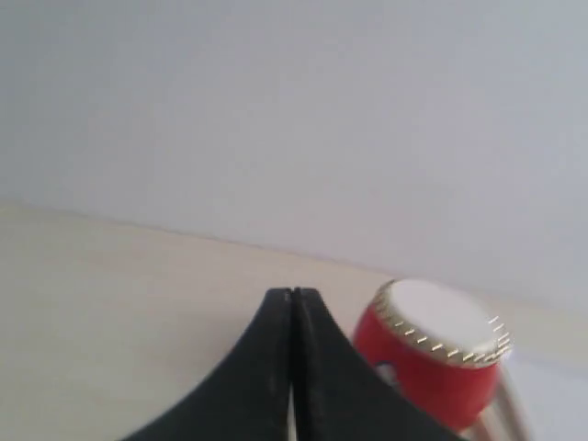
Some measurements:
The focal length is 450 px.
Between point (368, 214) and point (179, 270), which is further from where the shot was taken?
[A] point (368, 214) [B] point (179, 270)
[A] point (368, 214)
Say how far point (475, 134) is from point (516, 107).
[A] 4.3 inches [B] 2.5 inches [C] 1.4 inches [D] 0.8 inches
[B] 2.5 inches
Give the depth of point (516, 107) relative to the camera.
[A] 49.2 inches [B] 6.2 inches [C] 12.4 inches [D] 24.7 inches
[D] 24.7 inches
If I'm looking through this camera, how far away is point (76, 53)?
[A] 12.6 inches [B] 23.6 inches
[B] 23.6 inches
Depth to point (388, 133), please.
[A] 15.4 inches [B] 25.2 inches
[B] 25.2 inches
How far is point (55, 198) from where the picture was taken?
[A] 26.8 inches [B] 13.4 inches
[A] 26.8 inches
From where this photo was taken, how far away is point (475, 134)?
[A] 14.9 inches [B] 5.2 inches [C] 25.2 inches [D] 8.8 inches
[C] 25.2 inches
